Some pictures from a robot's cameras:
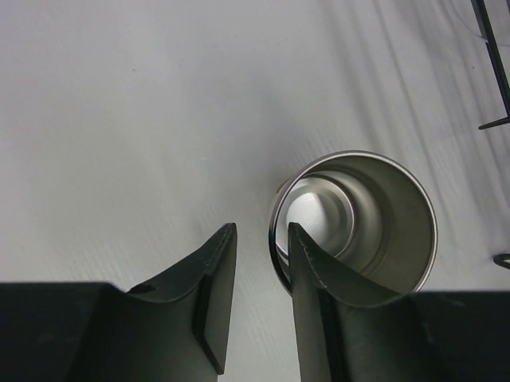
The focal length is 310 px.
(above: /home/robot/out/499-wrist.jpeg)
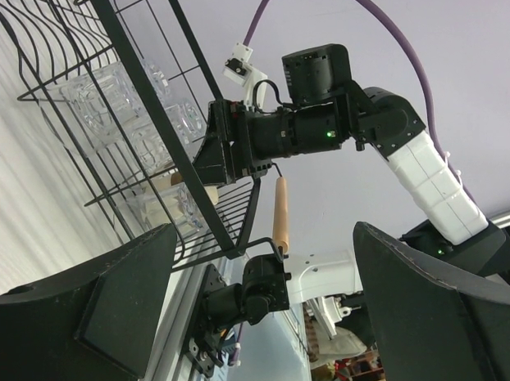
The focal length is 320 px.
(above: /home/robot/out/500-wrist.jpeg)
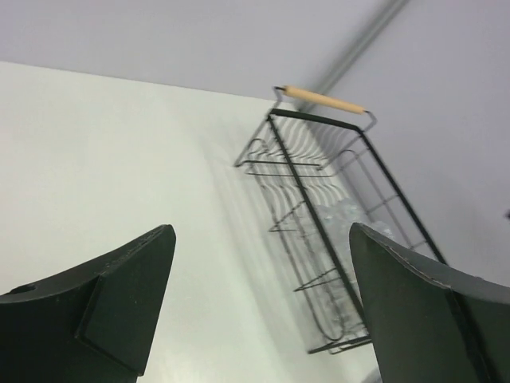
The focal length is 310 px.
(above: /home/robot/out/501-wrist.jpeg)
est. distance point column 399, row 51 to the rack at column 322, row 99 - 32.4 centimetres
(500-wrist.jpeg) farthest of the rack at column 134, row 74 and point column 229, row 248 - point column 229, row 248
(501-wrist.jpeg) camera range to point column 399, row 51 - 78.3 centimetres
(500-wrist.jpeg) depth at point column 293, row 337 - 99.0 centimetres
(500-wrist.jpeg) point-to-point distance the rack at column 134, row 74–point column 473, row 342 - 28.6 centimetres
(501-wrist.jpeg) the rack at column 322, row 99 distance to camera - 62.7 centimetres
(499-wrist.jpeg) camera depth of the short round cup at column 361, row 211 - 19.6 centimetres
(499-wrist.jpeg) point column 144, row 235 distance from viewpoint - 21.3 centimetres
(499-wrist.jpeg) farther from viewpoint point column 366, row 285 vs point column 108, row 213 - point column 108, row 213
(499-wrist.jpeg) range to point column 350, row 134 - 22.2 centimetres
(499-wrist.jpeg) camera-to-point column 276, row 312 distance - 21.8 centimetres
